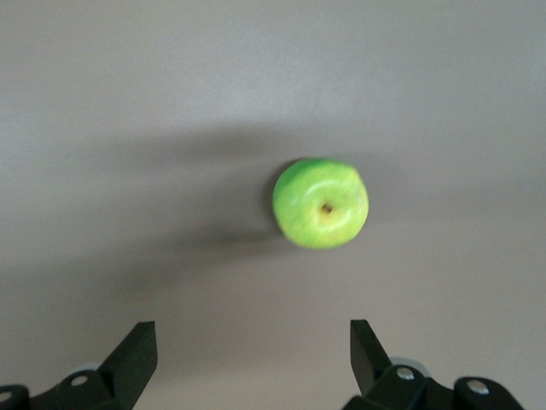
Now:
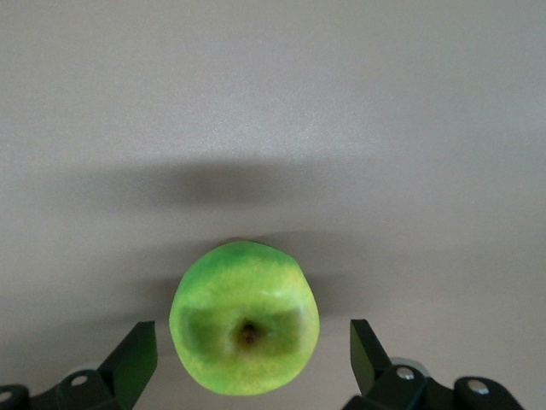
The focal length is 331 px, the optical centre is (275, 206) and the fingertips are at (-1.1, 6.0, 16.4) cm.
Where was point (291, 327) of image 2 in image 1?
[353, 203]
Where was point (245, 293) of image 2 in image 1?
[326, 182]
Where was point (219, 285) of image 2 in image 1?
[310, 178]
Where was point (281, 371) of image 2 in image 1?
[348, 230]
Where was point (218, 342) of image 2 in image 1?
[310, 212]
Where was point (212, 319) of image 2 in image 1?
[307, 198]
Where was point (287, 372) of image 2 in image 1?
[351, 231]
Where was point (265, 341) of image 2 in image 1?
[338, 212]
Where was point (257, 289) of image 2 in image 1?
[333, 180]
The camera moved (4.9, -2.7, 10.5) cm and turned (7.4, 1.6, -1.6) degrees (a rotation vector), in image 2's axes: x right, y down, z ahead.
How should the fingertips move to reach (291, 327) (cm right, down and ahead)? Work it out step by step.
Match in image 1: (353, 203)
Lens distortion: small
With the camera's turn undone = (353, 203) rotated by (-7.4, -1.6, 1.6) degrees = (343, 248)
Disparity in y = 248 - 327 = -79 px
Pixels from centre = 248 - 206 = 42 px
Depth = (focal length × move down - pixels from centre × move ahead) / disparity = (331 × (-2.7) - 42 × 10.5) / (-79) = (-893.7 - 441) / (-79) = -1334.7 / (-79) = 16.9 cm
Right of the camera = (x - centre x) × depth / focal length = (291 - 275) × 16.9 / 331 = 0.8 cm
Down from the camera = (y - centre y) × depth / focal length = (327 - 206) × 16.9 / 331 = 6.2 cm
Offset = (right, down, depth) - fingertips = (0.8, 6.2, 16.9) - (-1.1, 6.0, 16.4) = (1.9, 0.2, 0.5) cm
Between the fingers? maybe
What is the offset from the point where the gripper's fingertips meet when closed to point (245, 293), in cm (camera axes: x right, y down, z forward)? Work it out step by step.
Match in image 1: (326, 182)
Lens distortion: small
With the camera's turn undone = (326, 182) rotated by (-7.4, -1.6, 1.6) degrees = (317, 226)
Disparity in x = 317 - 245 = 72 px
Pixels from centre = 317 - 275 = 42 px
Depth = (focal length × move right - pixels from centre × move ahead) / disparity = (331 × 4.9 - 42 × 10.5) / 72 = (1621.9 - 441) / 72 = 1180.9 / 72 = 16.4 cm
Right of the camera = (x - centre x) × depth / focal length = (245 - 275) × 16.4 / 331 = -1.5 cm
Down from the camera = (y - centre y) × depth / focal length = (293 - 206) × 16.4 / 331 = 4.3 cm
Offset = (right, down, depth) - fingertips = (-1.5, 4.3, 16.4) - (-1.1, 6.0, 16.4) = (-0.4, -1.7, 0.0) cm
Between the fingers? maybe
